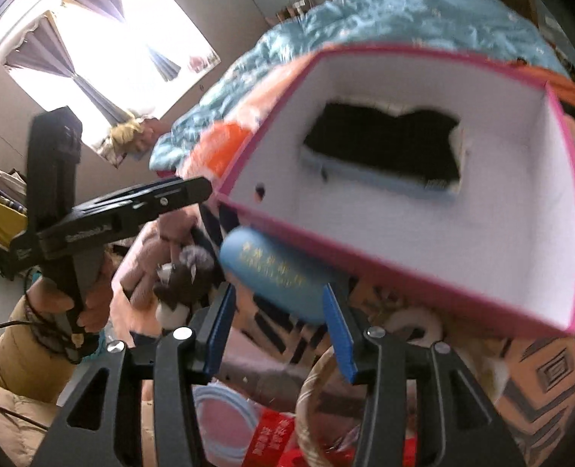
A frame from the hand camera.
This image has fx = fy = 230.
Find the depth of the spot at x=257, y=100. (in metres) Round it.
0.43 m

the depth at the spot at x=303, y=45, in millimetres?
747 mm

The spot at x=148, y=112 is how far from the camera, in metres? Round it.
1.79 m

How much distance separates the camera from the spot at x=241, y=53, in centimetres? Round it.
190 cm

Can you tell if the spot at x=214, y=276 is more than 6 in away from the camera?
yes

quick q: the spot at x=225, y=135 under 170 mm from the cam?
no

